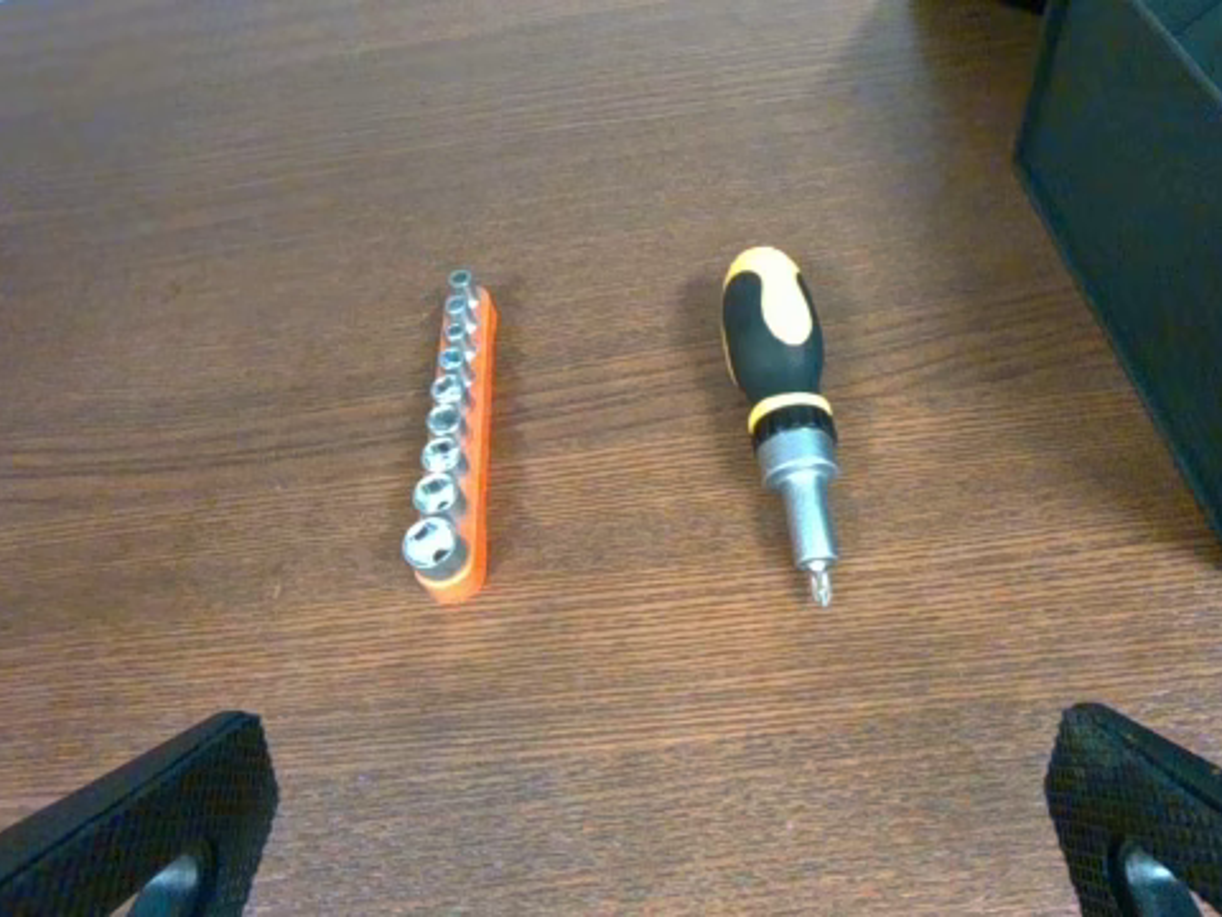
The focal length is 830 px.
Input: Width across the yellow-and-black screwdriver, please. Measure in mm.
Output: 23
